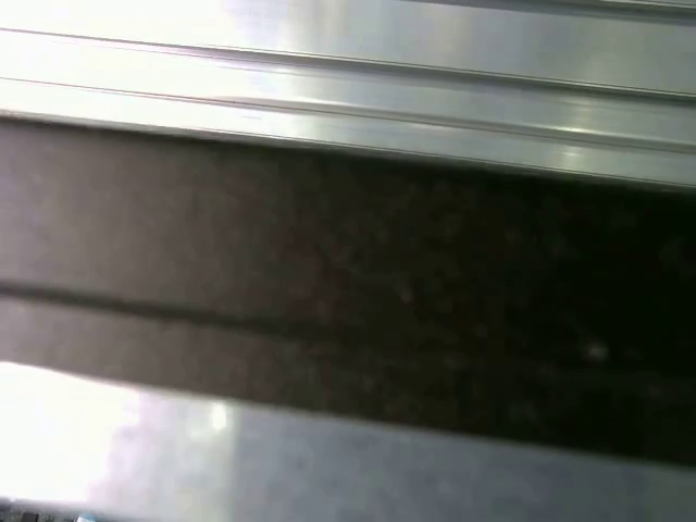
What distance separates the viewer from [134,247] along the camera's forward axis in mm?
180

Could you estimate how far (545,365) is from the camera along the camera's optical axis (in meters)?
0.164

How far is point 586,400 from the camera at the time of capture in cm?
16.2

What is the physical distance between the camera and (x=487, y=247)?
167mm

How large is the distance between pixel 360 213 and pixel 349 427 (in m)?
0.084

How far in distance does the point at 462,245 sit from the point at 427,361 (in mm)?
47

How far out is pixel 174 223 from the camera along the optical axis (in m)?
0.179

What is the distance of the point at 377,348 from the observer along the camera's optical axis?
0.555 feet

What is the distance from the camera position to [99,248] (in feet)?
0.594

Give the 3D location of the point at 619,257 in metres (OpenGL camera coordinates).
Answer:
(0.104, 0.004, -0.163)

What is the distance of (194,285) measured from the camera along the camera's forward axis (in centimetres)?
17.7

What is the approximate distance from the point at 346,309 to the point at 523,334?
0.226ft

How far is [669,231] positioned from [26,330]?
0.863 feet

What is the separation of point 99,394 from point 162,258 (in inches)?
2.45

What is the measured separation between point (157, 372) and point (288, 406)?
0.056 meters

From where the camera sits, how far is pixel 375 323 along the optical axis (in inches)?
6.68

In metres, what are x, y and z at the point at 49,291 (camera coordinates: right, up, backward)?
(-0.127, -0.011, -0.182)

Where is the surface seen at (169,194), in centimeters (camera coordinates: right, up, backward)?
(-7.4, 3.1, -18.0)
